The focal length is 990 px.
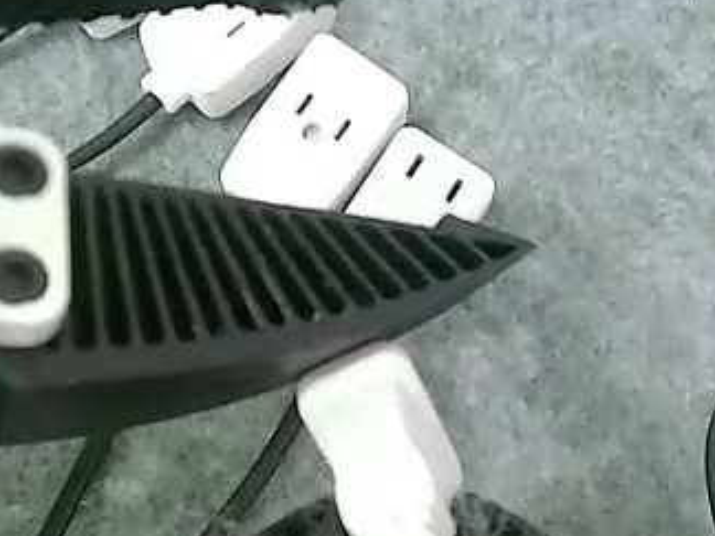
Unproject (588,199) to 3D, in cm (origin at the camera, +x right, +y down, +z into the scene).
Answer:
(6.5, -2.0, 28.0)

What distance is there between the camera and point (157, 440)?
0.250 metres

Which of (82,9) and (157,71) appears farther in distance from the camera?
(157,71)

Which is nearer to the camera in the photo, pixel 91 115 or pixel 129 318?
pixel 129 318

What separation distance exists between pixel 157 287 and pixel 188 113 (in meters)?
0.184

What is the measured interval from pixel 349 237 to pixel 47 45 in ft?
0.631

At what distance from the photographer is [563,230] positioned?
276 mm

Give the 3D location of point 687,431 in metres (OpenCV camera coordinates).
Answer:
(0.088, 0.043, 0.257)

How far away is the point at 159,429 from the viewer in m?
0.251

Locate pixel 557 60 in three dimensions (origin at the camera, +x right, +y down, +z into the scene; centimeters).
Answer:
(5.9, -6.1, 29.6)

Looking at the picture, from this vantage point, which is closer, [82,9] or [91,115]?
[82,9]

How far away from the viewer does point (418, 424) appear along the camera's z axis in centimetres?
11.9

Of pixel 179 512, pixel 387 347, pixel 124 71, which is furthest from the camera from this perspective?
pixel 124 71

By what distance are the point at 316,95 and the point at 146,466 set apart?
0.337 feet

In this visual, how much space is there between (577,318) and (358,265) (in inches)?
6.13

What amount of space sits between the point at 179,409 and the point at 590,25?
9.03 inches

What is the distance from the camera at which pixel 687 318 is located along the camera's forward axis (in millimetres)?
268

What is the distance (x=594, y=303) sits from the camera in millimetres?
268

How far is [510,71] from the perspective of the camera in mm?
294

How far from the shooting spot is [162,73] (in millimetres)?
278

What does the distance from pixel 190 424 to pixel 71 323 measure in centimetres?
15.6

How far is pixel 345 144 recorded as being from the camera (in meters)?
0.260

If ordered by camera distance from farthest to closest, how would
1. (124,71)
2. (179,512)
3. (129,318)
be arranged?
(124,71), (179,512), (129,318)
